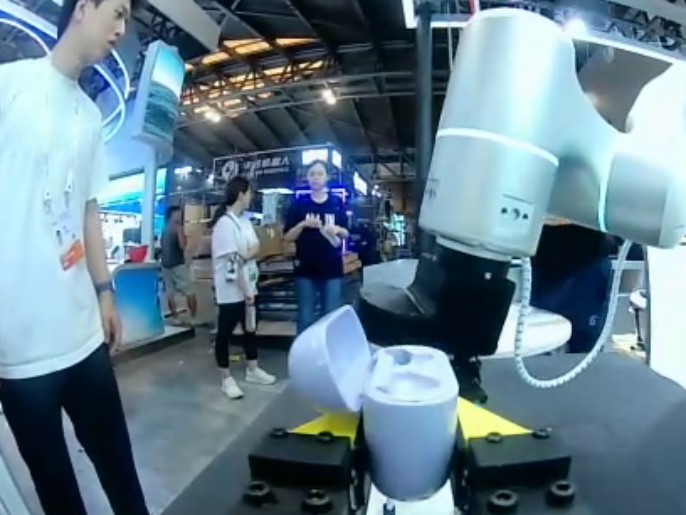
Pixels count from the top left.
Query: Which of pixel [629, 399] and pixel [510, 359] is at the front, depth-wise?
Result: pixel [629, 399]
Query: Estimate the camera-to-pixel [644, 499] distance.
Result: 0.17 meters
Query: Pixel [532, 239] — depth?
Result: 0.23 meters
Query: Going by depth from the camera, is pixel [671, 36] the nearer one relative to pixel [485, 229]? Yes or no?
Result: no
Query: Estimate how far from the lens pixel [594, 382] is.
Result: 0.46 meters
